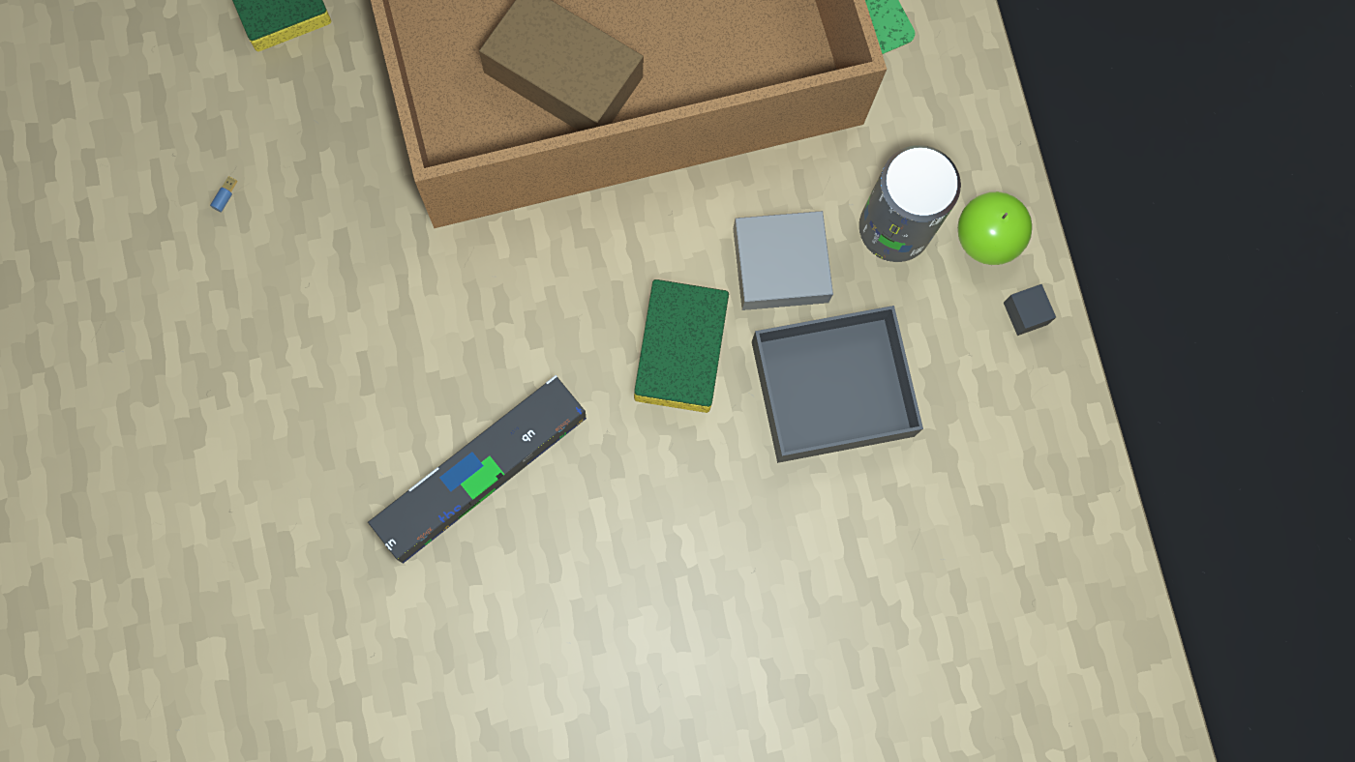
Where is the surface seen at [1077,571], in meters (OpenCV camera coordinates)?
(0.343, 0.164, 1.244)

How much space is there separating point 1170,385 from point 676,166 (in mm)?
954

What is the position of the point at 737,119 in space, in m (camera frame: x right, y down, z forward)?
(0.050, -0.221, 1.226)

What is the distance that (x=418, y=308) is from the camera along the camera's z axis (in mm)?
1272

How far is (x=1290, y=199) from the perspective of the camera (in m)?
2.017

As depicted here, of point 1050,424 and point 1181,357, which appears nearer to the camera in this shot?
point 1050,424

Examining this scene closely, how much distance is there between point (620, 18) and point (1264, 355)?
1100 millimetres

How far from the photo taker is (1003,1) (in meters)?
2.065

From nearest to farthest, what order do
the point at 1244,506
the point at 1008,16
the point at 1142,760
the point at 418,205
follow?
the point at 1142,760, the point at 418,205, the point at 1244,506, the point at 1008,16

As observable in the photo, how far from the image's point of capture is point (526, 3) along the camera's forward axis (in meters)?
1.282

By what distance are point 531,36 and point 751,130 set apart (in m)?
0.211

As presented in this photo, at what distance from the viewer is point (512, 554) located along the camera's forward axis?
4.033 feet

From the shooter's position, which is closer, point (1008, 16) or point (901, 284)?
point (901, 284)

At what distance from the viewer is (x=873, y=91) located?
1248 millimetres

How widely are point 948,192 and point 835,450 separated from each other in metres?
0.238

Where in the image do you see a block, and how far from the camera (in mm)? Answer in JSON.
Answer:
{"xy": [1029, 309], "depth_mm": 1264}

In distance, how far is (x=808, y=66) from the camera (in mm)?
1331

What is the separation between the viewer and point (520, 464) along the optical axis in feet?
3.996

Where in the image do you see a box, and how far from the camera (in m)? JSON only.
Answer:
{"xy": [477, 470], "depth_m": 1.205}
